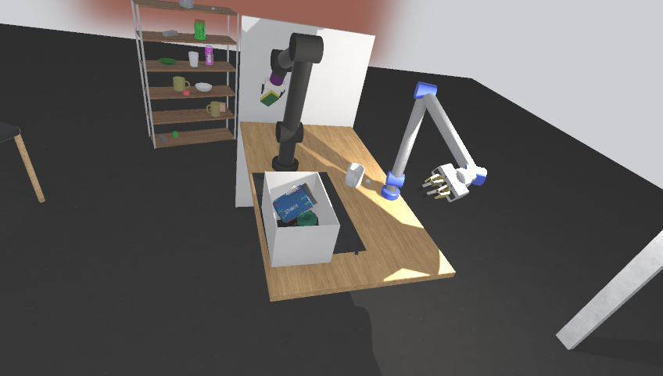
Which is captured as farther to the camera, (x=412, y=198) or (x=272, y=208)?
(x=412, y=198)

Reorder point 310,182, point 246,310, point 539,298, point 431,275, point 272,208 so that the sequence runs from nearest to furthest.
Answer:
point 272,208, point 431,275, point 310,182, point 246,310, point 539,298

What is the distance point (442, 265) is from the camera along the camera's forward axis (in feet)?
4.046

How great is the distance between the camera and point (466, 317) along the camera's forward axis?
183.1 centimetres

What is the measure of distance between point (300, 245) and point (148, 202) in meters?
1.473

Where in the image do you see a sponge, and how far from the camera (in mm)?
[270, 98], 1751 mm

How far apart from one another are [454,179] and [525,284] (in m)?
1.494

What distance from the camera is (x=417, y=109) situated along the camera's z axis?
130.1 cm

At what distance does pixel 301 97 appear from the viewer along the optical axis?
130.9cm

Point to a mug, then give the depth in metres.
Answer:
(353, 176), 1.506 metres

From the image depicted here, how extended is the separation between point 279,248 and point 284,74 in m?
0.925

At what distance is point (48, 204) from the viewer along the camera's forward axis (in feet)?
6.282

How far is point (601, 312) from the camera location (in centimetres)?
162.4

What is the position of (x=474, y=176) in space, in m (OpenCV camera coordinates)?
(0.493, -0.039, 1.146)

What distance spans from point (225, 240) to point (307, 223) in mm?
1054

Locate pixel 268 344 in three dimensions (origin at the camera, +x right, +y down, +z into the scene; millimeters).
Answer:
(-283, 702, 1501)

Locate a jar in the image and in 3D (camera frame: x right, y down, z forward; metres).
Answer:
(295, 203), at (-0.113, 0.048, 1.041)

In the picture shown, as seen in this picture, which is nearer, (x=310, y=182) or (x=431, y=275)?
(x=431, y=275)

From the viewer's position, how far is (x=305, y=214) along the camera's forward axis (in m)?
1.105

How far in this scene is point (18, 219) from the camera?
1.792 meters
